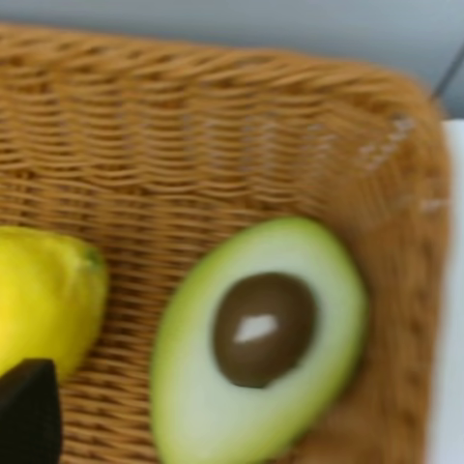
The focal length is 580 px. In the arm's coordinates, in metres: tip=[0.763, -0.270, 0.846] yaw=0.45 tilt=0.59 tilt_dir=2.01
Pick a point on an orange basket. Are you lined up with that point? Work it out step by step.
Orange basket: pixel (227, 134)
Where the gripper would land: (253, 371)
Gap right in the image ≈ -0.009 m
Gap up in the image ≈ 0.091 m
Image right, in the arm's axes = (cos(yaw), sin(yaw)) = (cos(0.45), sin(0.45)) = (0.900, 0.435)
Image up, in the arm's axes = (-sin(yaw), cos(yaw)) = (-0.435, 0.900)
Move = gap right × image right + gap up × image up = -0.009 × (0.900, 0.435) + 0.091 × (-0.435, 0.900) = (-0.048, 0.078) m
New position = tip + move = (0.763, -0.270) + (-0.048, 0.078) = (0.715, -0.192) m
Distance to move = √((-0.048)² + 0.078²) = 0.092 m
Lined up (within 0.02 m)? 0.092 ≥ 0.02, so no
